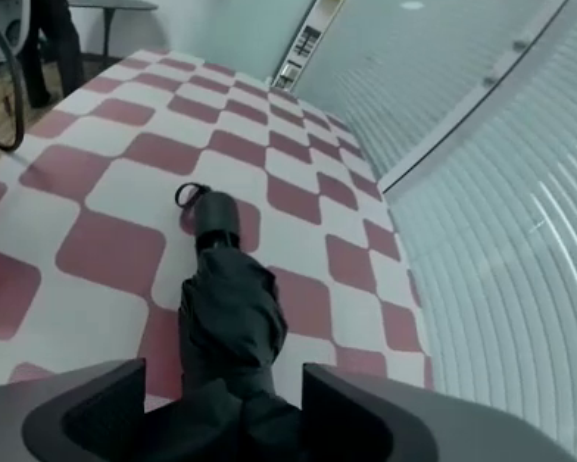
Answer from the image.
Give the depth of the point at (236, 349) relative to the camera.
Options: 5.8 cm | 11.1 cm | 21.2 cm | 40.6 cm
11.1 cm
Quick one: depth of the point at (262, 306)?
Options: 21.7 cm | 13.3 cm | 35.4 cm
13.3 cm
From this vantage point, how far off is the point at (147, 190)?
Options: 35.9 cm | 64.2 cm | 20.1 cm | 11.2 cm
20.1 cm
